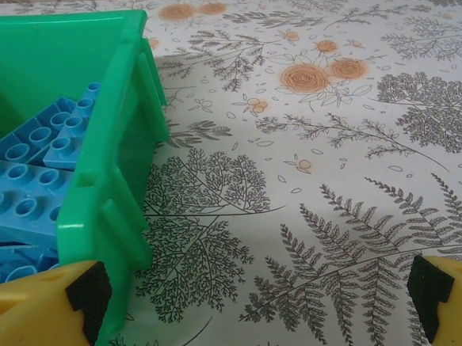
What distance along the pointing axis separates the jaws from the green container seen at (57,53)? I need it in centimeters. Format: JSON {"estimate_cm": 12.4}
What planar move lines the claw up with the green container seen at (57,53), no forward motion? I need it in centimeters. Format: JSON Positive means right and down. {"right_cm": -12.0, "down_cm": -5.0}
What forward distance along the gripper's pointing direction separates the fingertips from the blue lego seen at (32,191)? I need it in centimeters. Format: JSON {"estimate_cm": 5.0}
In order to align with the blue lego seen at (32,191), should the arm translate left or right? Format: JSON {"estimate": "left"}
